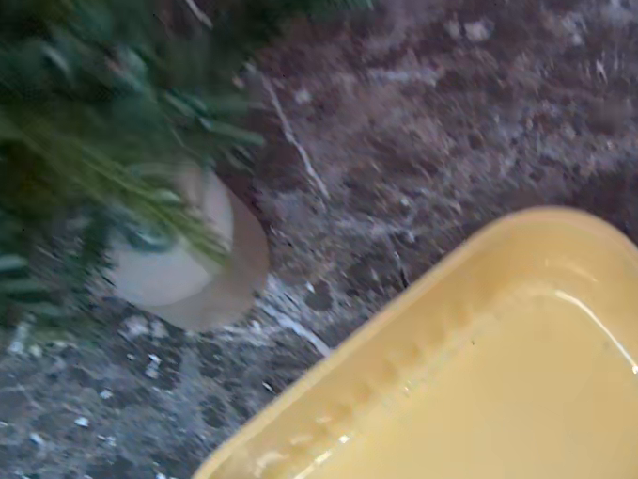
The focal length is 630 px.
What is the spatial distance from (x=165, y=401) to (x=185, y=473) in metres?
0.041

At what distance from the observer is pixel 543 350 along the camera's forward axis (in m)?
0.314

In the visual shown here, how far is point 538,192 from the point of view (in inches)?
13.66

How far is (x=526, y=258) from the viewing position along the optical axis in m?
0.301

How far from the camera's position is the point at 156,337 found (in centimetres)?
38.7

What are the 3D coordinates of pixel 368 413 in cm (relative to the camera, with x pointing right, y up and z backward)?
(2.7, -8.7, -32.8)

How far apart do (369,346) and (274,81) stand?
0.630ft

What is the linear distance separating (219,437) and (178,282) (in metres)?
0.083

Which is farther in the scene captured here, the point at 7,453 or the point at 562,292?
the point at 7,453

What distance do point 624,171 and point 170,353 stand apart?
273 millimetres

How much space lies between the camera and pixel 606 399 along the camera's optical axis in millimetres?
295

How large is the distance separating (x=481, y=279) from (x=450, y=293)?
0.79 inches

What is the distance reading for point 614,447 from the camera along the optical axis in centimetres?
28.6

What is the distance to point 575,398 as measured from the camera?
11.83 inches

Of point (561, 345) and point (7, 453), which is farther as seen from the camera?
point (7, 453)

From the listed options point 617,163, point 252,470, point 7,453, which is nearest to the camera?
point 252,470

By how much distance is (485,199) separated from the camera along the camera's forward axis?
35.5cm

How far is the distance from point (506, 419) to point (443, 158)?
144mm

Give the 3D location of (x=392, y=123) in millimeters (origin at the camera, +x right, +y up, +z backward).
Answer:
(46, 60, -388)

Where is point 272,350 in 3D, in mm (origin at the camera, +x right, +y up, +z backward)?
(-24, -60, -363)

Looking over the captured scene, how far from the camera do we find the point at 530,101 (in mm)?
367

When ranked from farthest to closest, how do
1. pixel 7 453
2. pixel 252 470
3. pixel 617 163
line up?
pixel 7 453 > pixel 617 163 > pixel 252 470
